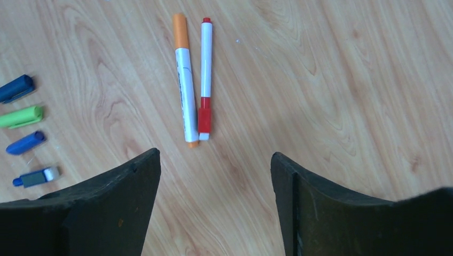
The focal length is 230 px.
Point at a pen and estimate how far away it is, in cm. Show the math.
Position in the image: (180, 23)
Endpoints: (178, 14), (192, 147)
Apparent size = √((192 - 178)² + (147 - 14)²) = 134 px
Real size ≈ 12.3 cm
Depth = focal length × real size / apparent size = 230 × 12.3 / 134 = 21.1 cm
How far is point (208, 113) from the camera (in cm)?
21.4
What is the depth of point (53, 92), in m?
0.218
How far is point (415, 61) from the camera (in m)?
0.223
